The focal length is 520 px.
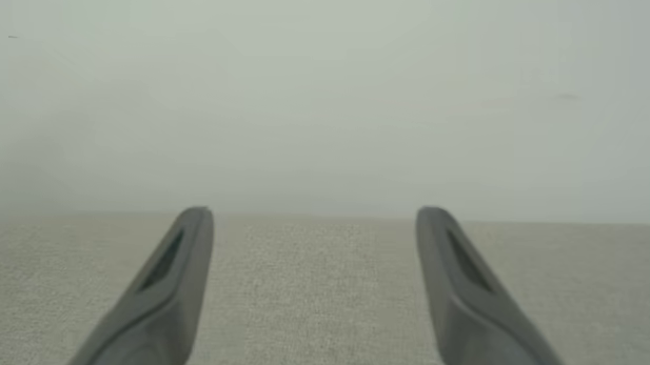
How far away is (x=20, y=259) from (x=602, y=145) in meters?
0.61

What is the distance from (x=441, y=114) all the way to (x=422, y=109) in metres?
0.02

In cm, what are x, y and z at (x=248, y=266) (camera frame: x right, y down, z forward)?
(-6.2, 6.8, 41.3)

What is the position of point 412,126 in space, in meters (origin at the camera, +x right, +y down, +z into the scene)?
(0.101, -0.066, 0.605)

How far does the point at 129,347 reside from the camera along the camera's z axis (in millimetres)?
74

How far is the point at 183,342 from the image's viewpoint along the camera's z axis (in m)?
0.08

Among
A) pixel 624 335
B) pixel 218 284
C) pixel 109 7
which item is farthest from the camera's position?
pixel 109 7

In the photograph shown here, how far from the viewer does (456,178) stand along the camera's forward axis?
2.053ft

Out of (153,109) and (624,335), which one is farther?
(153,109)

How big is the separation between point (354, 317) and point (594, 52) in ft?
1.30

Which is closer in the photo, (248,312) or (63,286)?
(248,312)

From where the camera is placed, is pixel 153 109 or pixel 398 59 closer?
pixel 398 59

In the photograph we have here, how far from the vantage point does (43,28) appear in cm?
62.0

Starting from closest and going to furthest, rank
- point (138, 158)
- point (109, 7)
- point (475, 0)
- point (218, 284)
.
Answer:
point (218, 284), point (475, 0), point (109, 7), point (138, 158)

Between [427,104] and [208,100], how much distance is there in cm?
26.2

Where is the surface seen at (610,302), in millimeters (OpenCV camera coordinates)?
(197, 83, 358)

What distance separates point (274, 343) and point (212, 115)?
0.38 metres

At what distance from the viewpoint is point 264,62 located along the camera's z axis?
598 mm

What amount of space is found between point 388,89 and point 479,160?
0.14m

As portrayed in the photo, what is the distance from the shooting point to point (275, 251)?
431 millimetres

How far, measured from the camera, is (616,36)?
1.747ft

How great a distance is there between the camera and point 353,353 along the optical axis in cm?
31.9

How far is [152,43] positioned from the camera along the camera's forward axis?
60.8 centimetres
